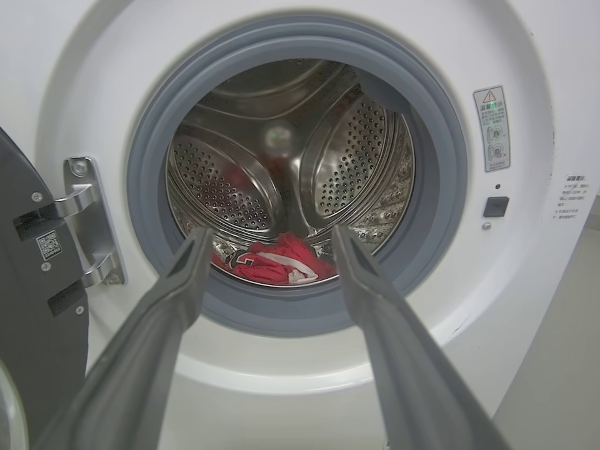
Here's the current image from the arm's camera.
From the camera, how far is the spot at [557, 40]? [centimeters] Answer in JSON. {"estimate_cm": 24.8}
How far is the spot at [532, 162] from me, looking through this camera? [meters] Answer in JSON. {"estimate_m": 0.310}
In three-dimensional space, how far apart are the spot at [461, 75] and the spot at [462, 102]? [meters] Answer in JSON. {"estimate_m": 0.023}
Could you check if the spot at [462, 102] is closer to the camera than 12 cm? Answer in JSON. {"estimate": false}
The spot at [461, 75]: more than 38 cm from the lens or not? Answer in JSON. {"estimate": false}
